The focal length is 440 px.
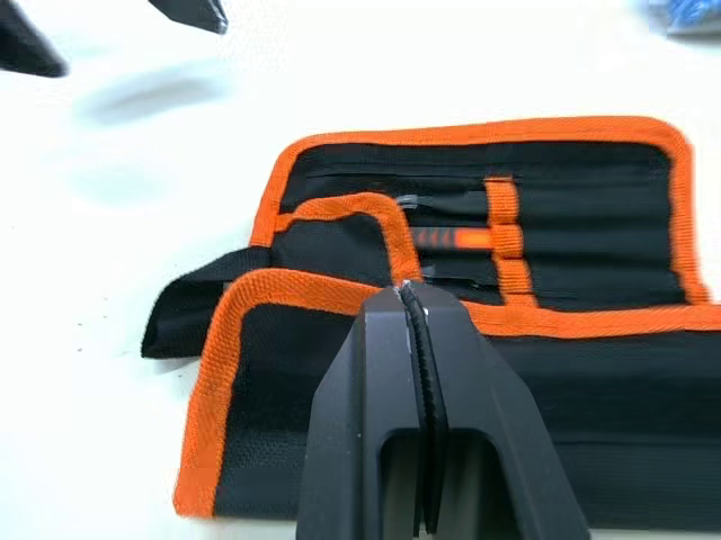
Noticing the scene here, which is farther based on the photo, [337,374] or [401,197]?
[401,197]

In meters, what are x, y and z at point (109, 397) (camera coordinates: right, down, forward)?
(-0.082, 0.043, 0.143)

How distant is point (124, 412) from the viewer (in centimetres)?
14.0

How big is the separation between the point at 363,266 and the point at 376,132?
65 mm

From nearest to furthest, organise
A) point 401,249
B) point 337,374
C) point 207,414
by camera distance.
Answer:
point 337,374
point 207,414
point 401,249

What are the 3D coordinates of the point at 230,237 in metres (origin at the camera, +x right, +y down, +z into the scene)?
(-0.056, -0.013, 0.190)

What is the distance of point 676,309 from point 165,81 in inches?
10.89

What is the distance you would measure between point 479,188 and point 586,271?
0.049 meters

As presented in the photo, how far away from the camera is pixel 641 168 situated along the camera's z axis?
170mm

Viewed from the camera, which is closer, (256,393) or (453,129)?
(256,393)

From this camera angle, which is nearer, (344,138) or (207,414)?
(207,414)

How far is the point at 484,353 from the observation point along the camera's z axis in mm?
69

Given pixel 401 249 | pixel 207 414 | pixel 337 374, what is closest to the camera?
pixel 337 374

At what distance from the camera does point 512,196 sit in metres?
0.167

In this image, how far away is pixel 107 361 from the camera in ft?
0.498

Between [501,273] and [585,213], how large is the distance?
4.1 cm

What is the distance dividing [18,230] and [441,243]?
18.1cm

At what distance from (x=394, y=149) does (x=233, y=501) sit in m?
0.137

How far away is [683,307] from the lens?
14.4 centimetres

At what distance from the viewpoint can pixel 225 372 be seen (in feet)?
0.389

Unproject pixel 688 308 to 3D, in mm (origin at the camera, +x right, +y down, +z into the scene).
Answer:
(108, 14, 143)

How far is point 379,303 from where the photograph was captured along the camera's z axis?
82mm

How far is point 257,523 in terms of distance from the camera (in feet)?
0.384
